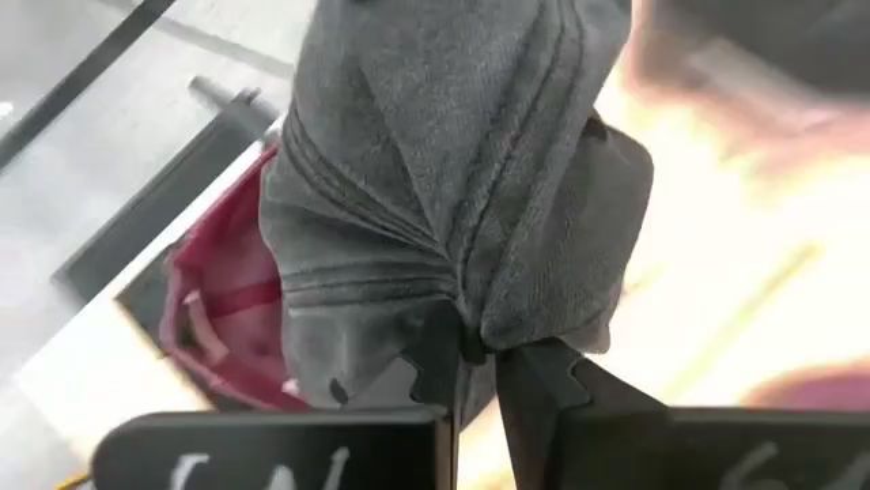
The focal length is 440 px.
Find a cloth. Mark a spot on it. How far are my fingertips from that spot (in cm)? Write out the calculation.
Where the fingertips would meet: pixel (479, 326), depth ≈ 11.0 cm
Cloth: pixel (457, 188), depth ≈ 8.3 cm
Ahead = object depth - fingertip depth = 8.3 - 11.0 = -2.7 cm
Right of the fingertips ≈ -0.7 cm
Down from the fingertips ≈ -3.1 cm
Straight-line distance = √(ahead² + right² + down²) = √((-2.7)² + (-0.7)² + (-3.1)²) = 4.2 cm
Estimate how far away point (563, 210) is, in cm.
8.7
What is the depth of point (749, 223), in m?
0.323
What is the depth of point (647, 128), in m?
0.333
